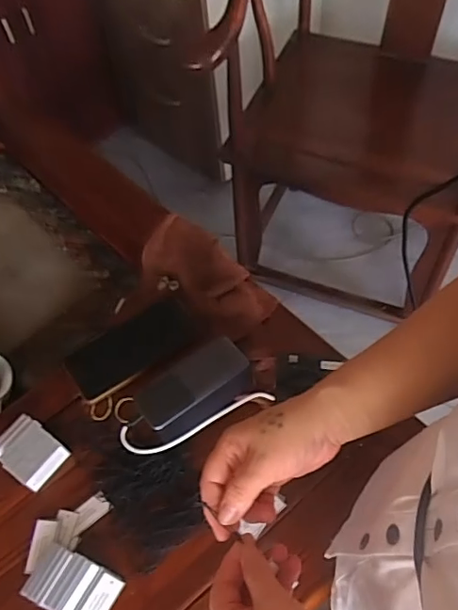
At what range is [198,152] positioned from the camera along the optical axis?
1906 mm

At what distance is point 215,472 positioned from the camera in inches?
14.71

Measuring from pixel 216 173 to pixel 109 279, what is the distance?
48.19 inches

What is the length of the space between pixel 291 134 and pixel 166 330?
78.8cm

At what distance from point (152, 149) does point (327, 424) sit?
169.4 centimetres

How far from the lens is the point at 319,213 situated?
1756 millimetres

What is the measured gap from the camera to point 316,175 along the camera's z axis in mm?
1255

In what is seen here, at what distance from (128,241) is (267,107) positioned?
0.682 meters

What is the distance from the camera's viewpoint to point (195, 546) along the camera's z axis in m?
0.507

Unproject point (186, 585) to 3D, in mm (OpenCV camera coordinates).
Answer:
(-44, 291, 488)

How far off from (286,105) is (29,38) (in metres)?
0.778

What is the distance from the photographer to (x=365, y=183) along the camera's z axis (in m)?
1.254

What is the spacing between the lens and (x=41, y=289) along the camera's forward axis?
2.654ft

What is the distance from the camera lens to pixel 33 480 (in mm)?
562

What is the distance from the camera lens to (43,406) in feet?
2.068

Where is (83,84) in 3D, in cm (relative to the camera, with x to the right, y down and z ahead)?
(-41.8, -59.3, 172.5)

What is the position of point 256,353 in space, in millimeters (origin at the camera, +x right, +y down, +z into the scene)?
(34, 68, 642)
